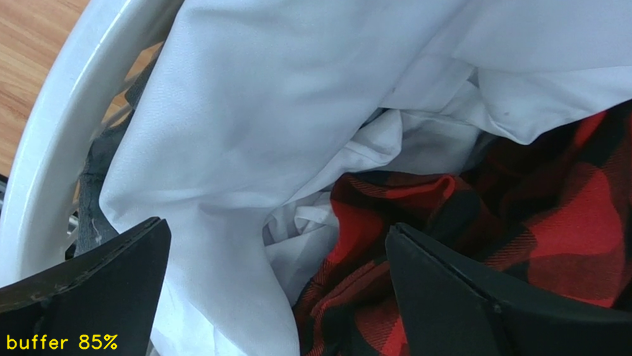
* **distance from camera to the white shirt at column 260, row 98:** 13.4 cm.
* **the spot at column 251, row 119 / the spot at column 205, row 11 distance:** 4.0 cm.
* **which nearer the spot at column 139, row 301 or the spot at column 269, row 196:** The spot at column 139, row 301.
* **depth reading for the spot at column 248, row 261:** 17.8 cm.
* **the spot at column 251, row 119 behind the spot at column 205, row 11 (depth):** 2.9 cm.
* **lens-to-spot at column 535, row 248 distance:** 16.9 cm.
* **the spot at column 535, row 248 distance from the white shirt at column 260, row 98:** 12.4 cm.
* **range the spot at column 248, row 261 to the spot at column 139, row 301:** 6.9 cm.
